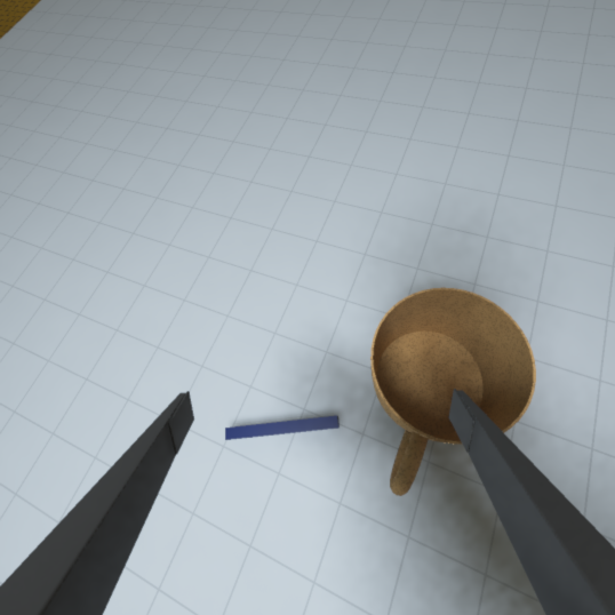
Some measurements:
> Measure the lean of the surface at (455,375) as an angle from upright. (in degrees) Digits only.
90
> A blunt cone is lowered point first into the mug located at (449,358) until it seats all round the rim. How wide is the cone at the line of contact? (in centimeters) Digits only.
8.7
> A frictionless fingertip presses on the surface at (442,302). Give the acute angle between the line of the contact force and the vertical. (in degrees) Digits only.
89
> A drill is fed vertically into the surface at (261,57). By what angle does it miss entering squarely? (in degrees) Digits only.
0
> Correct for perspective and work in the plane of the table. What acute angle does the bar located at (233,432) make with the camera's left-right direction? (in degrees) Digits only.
5
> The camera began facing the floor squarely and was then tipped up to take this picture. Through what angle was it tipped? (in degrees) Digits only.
23
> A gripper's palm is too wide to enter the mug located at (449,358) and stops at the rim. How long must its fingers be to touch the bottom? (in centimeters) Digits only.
7.8
